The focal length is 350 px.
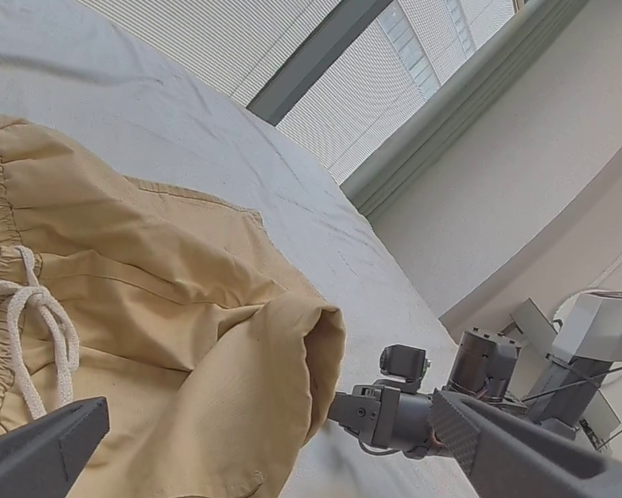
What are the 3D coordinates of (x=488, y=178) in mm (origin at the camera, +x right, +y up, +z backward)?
(1108, 420, -2054)

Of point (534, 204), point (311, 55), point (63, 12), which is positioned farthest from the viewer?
point (534, 204)

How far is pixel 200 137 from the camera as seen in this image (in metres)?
0.664

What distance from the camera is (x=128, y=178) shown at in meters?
0.367

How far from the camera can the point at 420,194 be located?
2.231m

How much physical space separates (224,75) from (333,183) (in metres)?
0.657

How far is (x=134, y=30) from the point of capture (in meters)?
0.952

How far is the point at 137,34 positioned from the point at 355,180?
1.373 metres

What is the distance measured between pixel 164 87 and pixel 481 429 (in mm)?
838

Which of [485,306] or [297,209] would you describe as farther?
[485,306]

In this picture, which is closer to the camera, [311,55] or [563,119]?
[311,55]

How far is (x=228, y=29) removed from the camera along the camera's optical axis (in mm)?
1166

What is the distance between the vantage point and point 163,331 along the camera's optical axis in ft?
0.829

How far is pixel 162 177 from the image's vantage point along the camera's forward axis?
0.436 meters

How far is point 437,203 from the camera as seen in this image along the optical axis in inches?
85.72

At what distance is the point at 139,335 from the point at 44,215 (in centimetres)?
11.0

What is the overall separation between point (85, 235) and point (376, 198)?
206.3cm

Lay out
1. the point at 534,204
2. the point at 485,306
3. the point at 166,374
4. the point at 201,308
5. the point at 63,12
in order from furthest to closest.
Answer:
the point at 485,306, the point at 534,204, the point at 63,12, the point at 201,308, the point at 166,374

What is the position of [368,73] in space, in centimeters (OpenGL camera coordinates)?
(29.6, 84.4, -159.2)

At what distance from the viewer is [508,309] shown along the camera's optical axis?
2.578 metres

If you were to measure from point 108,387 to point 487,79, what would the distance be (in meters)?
2.347

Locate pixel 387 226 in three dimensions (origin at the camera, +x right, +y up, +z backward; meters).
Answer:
(0.505, 0.142, -2.297)

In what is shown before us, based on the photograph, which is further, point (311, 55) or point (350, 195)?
point (350, 195)
